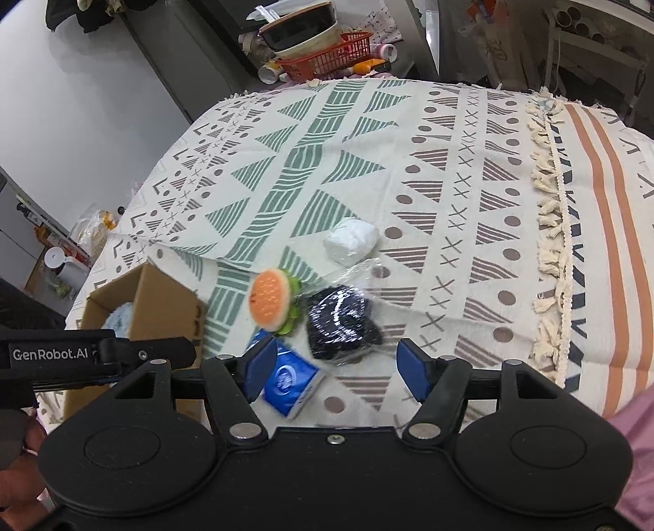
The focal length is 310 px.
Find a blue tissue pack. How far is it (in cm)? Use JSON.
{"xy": [290, 382], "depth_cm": 24.4}
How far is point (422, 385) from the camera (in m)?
0.09
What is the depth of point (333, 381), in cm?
25.9
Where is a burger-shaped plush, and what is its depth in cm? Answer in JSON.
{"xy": [270, 300], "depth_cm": 27.7}
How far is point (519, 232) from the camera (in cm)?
27.6
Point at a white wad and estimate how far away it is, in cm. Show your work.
Position in the image: (351, 241)
Opposite edges: (330, 259), (371, 224)
Size in the image = √((371 - 330)² + (259 - 224)²) = 54 px
Actual size ≈ 5.4 cm
Depth = focal length · actual size / size in the image = 310 · 5.4 / 54 = 31.0 cm
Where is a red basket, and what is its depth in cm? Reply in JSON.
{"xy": [331, 56], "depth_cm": 52.8}
